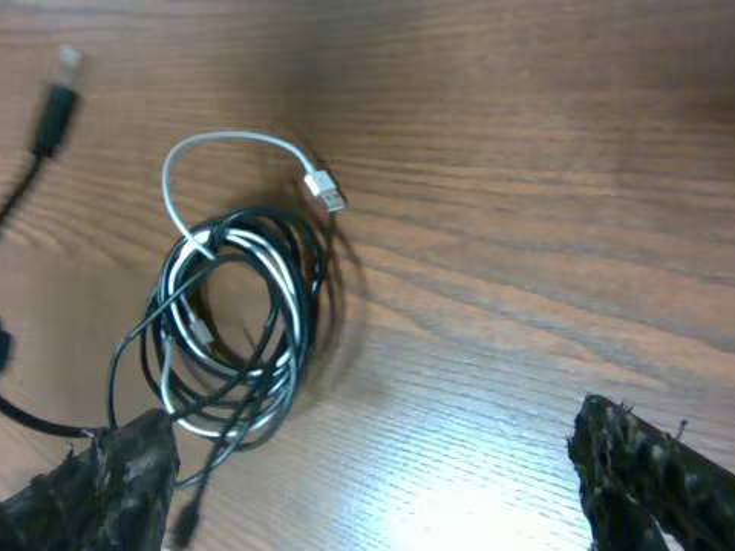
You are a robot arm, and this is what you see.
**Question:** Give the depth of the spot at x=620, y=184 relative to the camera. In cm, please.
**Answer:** The distance from the camera to the spot at x=620, y=184 is 22 centimeters.

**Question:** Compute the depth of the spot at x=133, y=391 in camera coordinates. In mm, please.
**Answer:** From where the picture was taken, the spot at x=133, y=391 is about 373 millimeters away.

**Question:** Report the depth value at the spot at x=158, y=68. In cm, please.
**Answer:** The spot at x=158, y=68 appears at a camera distance of 38 centimeters.

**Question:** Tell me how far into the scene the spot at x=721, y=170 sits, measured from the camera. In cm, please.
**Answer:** The z-distance from the camera to the spot at x=721, y=170 is 20 centimeters.

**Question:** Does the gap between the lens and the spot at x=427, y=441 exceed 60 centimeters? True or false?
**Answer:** false

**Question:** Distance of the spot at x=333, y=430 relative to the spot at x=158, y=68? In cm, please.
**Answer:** The straight-line distance between the spot at x=158, y=68 and the spot at x=333, y=430 is 30 centimeters.

